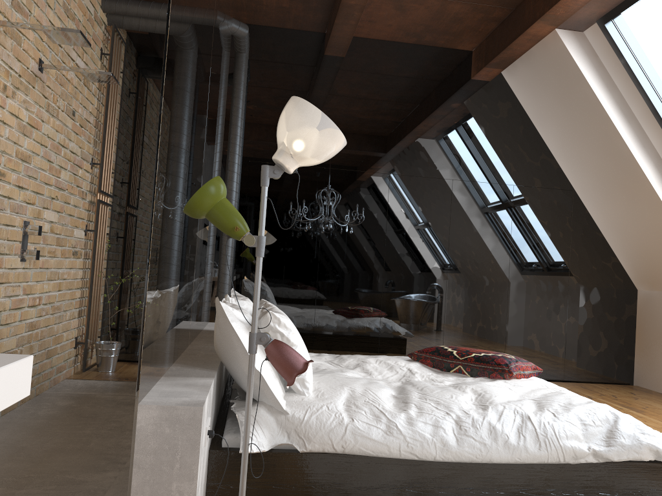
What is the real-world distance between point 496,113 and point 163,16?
3385 millimetres

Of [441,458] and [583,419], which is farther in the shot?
[583,419]

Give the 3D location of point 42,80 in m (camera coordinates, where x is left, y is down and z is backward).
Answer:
(1.79, -1.04, -3.57)

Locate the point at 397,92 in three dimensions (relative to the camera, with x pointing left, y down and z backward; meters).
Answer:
(-0.67, -1.58, -5.84)

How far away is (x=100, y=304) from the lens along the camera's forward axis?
4985 mm

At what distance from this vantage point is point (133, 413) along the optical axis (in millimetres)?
3606

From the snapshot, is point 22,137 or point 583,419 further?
point 22,137

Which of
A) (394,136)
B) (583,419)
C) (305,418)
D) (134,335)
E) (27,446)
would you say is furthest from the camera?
(394,136)

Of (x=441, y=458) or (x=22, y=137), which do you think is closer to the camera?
(x=441, y=458)

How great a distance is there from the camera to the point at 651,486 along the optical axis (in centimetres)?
260

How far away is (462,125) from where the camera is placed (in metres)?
5.92

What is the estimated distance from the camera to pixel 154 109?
5517 millimetres

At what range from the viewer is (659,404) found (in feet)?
16.6

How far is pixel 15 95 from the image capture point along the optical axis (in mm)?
3197

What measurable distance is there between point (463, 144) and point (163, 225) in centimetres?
441

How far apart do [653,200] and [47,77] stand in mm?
4913

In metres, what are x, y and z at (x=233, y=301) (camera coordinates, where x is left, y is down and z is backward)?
(0.57, 0.31, -3.34)

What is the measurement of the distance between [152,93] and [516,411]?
446 cm

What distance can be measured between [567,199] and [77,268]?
4789mm

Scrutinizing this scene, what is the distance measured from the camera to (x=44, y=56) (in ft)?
11.8

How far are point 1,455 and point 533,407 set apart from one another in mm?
2538

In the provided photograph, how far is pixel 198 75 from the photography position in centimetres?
279

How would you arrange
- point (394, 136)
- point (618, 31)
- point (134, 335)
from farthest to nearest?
point (394, 136) → point (134, 335) → point (618, 31)
